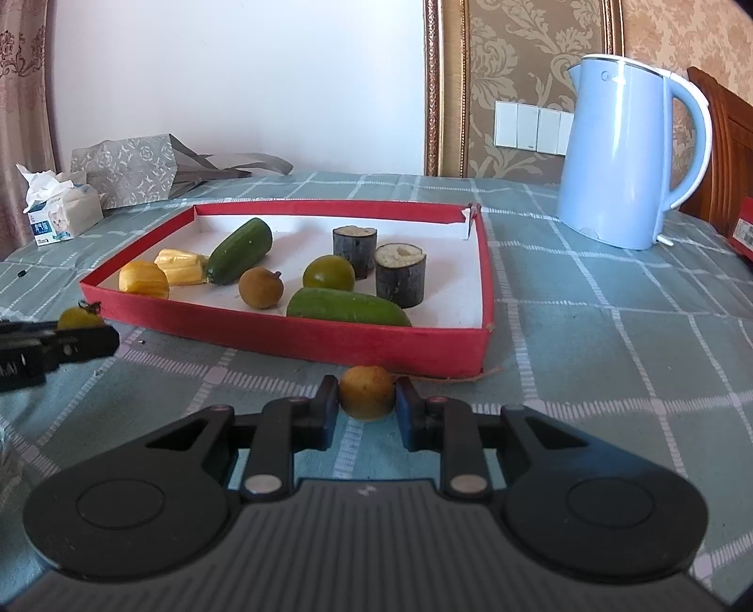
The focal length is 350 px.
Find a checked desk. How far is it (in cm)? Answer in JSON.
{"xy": [612, 339], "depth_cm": 20.5}
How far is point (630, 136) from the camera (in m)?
0.286
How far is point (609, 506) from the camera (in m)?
0.042
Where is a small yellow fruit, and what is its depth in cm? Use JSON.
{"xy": [366, 392], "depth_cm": 13.0}
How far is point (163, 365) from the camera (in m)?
0.200
